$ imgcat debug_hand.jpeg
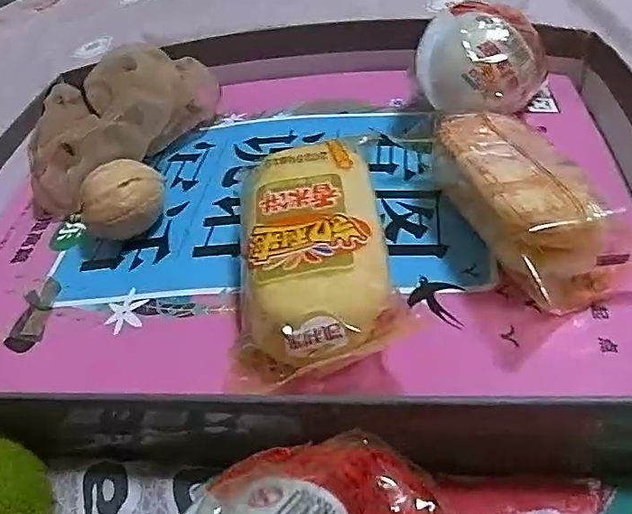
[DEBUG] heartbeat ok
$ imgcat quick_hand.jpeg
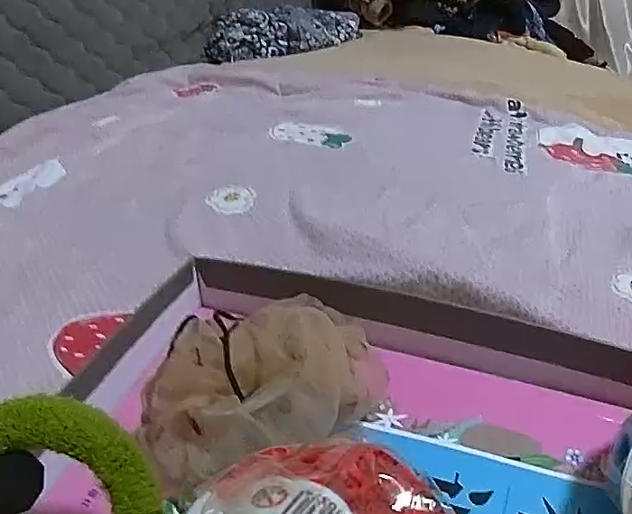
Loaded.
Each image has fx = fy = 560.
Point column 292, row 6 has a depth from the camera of 133.9 centimetres.
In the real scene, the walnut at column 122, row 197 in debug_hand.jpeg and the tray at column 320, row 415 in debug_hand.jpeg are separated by 12.4 centimetres, point to point.
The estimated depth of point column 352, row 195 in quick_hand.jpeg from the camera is 39.2 centimetres.
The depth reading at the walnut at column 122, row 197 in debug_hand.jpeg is 19.9 centimetres.
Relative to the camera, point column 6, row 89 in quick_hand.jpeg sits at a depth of 66.8 centimetres.
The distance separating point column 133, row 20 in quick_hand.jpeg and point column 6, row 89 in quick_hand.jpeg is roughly 29.6 centimetres.
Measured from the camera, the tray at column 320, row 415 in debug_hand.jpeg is 11.7 centimetres away.
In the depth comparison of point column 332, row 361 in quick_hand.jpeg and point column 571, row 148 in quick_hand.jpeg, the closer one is point column 332, row 361 in quick_hand.jpeg.
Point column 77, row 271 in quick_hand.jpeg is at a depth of 32.8 centimetres.
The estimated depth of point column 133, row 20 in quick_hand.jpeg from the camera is 88.1 centimetres.
